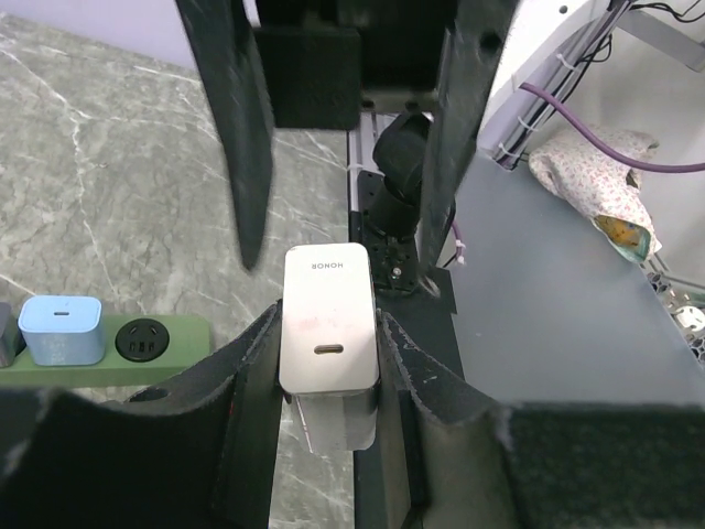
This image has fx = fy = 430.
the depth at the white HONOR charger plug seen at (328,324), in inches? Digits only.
5.1

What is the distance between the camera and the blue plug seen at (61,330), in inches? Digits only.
10.3

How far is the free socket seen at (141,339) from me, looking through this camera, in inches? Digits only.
12.5

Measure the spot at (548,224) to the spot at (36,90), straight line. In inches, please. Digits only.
28.2

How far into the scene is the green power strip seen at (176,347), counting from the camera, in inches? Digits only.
12.8

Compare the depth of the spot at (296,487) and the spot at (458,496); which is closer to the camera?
spot at (458,496)

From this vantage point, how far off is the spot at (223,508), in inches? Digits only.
2.9

